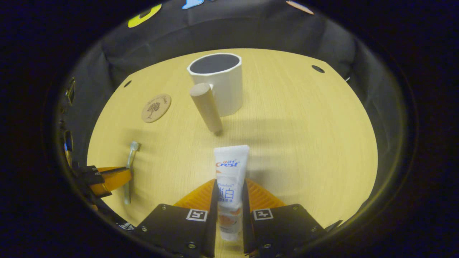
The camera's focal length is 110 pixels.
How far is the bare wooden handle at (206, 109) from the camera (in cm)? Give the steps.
Physical span ≈ 2.0 cm
Edges: (199, 112), (216, 107)
Apparent span = √((216 - 199)² + (112 - 107)²) = 18 px
Distance = focal length · physical span / apparent span = 110 · 2.0 / 18 = 12.2 cm
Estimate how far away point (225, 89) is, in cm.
14.5
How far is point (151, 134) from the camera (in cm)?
20.4
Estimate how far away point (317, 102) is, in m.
0.203
